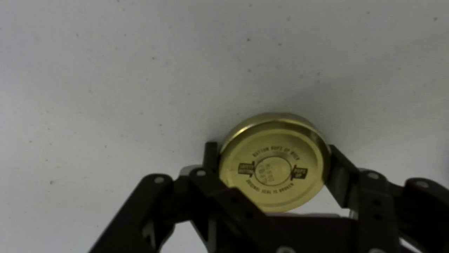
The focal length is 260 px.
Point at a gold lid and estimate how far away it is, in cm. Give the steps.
Location: (275, 159)
Endpoints: (233, 129), (319, 190)
Size in pixels = √((319 - 233)² + (190 - 129)²) = 105 px
Real size ≈ 6.4 cm
Distance from the camera = focal length · real size / size in pixels = 260 · 6.4 / 105 = 15.8 cm
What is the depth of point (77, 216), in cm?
19.1
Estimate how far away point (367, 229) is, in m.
0.08
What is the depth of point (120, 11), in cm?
12.3
